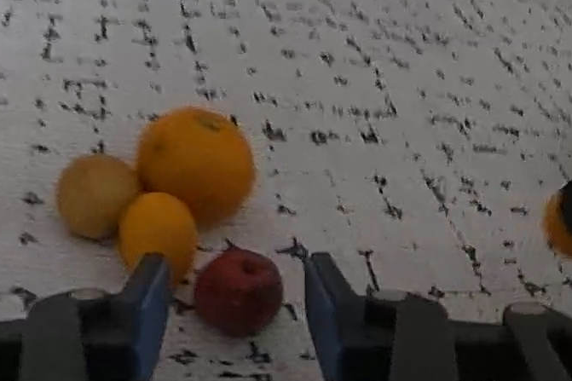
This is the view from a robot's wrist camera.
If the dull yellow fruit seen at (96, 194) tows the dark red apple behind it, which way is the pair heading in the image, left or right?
left

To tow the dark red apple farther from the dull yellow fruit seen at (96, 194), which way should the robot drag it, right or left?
right

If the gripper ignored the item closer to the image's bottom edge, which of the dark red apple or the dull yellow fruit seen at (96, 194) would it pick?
the dull yellow fruit

